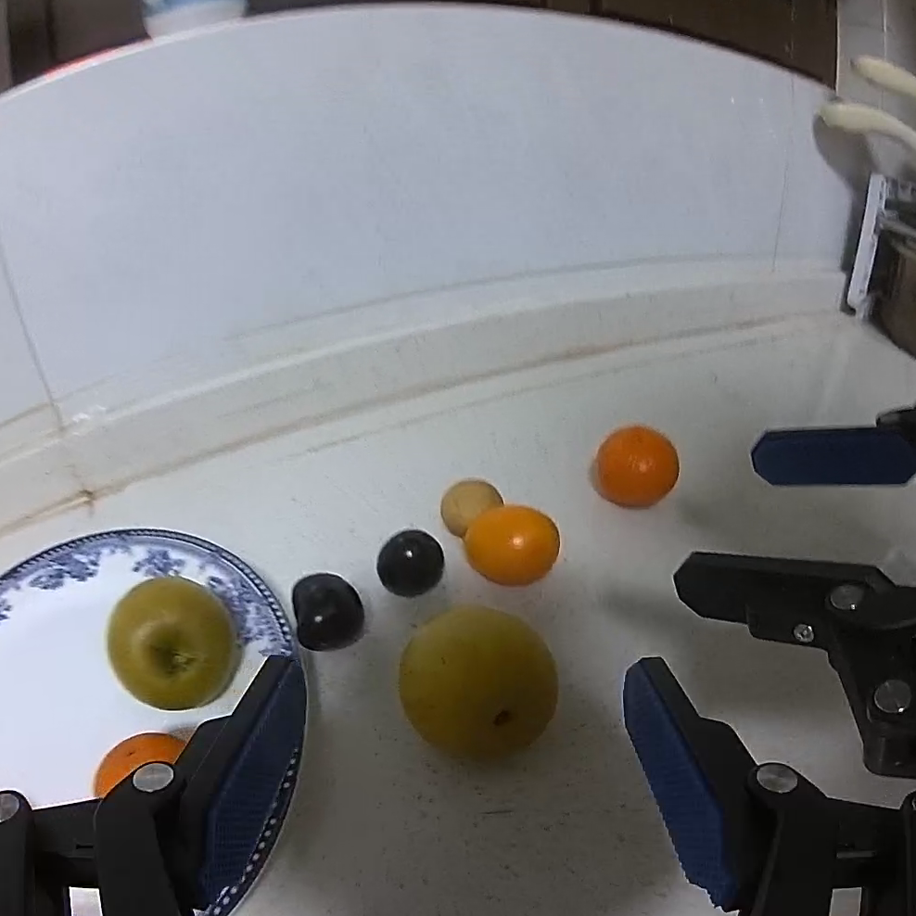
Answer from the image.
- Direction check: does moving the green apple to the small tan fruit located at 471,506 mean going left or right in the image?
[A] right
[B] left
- A
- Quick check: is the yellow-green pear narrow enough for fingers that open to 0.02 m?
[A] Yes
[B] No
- B
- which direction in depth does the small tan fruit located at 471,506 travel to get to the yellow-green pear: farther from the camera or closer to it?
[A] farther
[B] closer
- B
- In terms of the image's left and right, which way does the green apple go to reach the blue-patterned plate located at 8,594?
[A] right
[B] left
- B
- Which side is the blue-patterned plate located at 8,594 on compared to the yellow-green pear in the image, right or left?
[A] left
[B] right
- A
